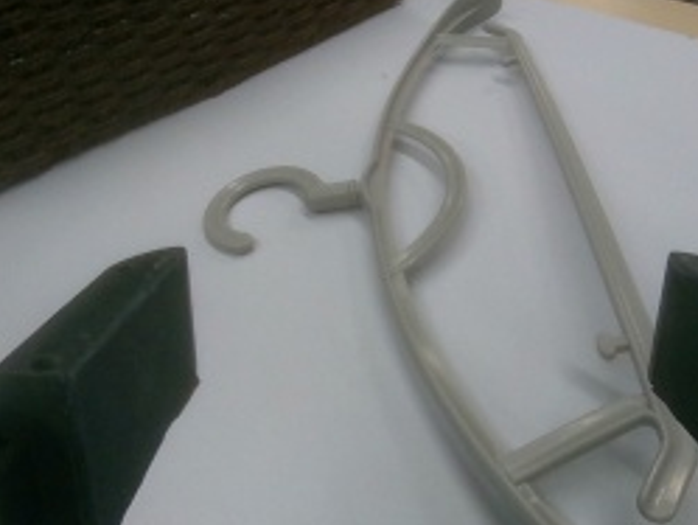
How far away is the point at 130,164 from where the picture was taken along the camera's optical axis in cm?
36.9

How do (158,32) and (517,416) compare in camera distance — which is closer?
(517,416)

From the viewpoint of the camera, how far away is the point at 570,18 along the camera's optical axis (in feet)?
1.409

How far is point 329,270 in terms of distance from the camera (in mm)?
282

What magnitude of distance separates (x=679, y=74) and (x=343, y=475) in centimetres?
31.1

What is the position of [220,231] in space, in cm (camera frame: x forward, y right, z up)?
(30.8, -6.4, 1.6)

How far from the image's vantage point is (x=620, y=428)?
200 millimetres

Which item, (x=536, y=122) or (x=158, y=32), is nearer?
(x=536, y=122)

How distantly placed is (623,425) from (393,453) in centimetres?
7.7

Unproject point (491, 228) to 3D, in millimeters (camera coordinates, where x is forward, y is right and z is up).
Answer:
(284, 67, 16)

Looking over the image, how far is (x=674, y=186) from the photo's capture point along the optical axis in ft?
0.941

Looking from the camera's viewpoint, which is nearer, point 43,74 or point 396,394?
point 396,394

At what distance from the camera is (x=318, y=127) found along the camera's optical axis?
0.369 meters

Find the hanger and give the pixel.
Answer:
[433,167]

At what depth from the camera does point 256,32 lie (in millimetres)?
416

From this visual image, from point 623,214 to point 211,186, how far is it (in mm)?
215

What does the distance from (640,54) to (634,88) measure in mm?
44

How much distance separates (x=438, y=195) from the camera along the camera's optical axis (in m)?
0.309
